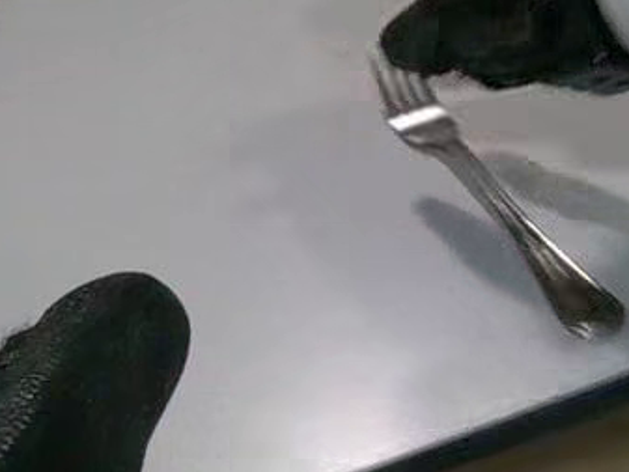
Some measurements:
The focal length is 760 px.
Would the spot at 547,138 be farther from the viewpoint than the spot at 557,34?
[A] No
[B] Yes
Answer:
B
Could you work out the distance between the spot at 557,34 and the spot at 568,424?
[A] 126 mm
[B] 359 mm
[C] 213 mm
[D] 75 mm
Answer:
A
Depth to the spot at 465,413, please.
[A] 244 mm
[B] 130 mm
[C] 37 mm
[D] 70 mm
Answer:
A
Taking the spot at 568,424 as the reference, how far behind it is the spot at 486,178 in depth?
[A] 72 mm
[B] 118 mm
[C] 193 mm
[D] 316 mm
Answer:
A
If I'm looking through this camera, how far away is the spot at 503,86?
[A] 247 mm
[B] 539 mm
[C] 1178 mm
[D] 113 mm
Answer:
A
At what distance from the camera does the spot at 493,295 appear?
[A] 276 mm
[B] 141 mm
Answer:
A
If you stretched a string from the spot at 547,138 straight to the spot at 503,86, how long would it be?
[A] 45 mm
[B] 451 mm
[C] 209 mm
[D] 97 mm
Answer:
D
